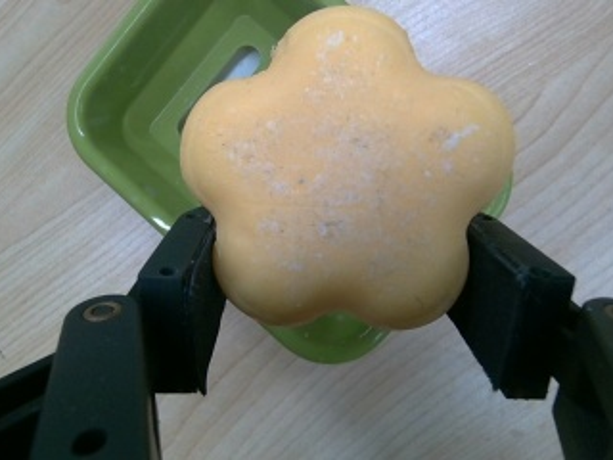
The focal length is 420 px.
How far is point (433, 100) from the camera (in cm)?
7.0
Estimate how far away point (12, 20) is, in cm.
17.1
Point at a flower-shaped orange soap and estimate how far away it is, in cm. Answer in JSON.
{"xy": [349, 148], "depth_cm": 7.1}
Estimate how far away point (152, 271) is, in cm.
7.1
